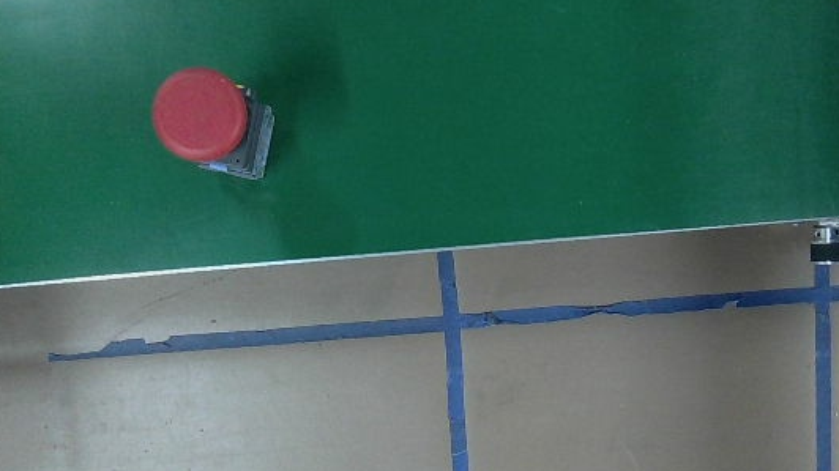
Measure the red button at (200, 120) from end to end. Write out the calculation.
Real size ≈ 3.9 cm
Edges: (200, 68), (200, 161)
Apparent size = 161 − 68 = 93 px
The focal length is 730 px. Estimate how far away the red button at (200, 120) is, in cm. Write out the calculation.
Depth = focal length × real size ÷ apparent size = 730 × 3.9 ÷ 93 = 30.6 cm
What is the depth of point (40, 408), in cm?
45.6
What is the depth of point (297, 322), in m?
0.457
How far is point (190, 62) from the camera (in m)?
0.372
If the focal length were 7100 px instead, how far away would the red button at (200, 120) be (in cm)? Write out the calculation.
Depth = focal length × real size ÷ apparent size = 7100 × 3.9 ÷ 93 = 297.7 cm
